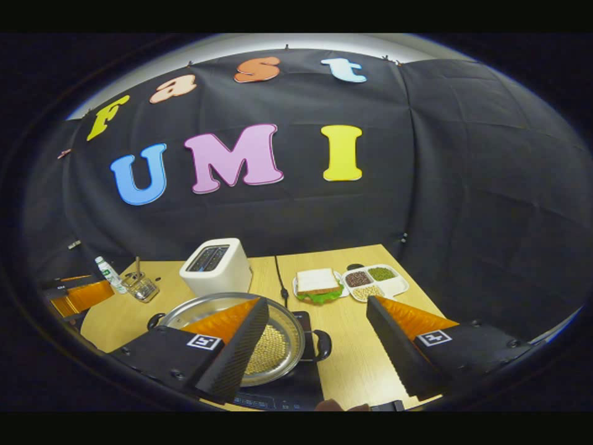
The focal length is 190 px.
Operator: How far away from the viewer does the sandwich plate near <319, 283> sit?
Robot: 16.1 in.
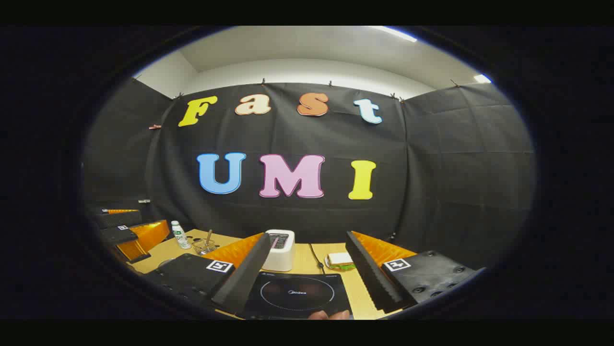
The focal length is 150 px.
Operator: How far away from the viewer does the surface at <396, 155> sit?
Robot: 31.7 in.
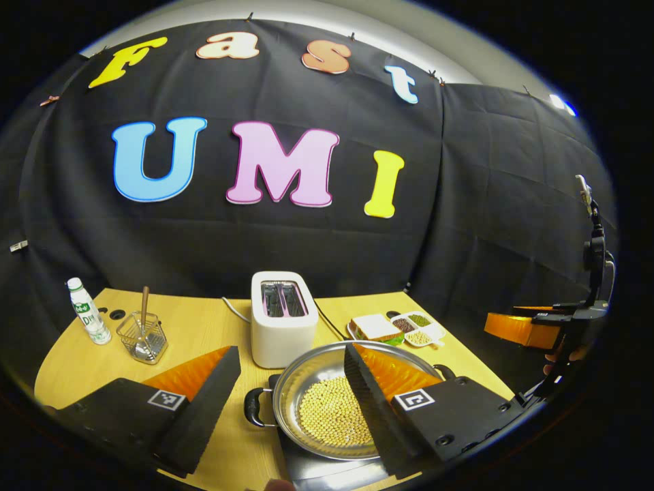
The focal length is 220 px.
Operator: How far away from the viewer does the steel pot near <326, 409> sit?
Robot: 9.9 in.
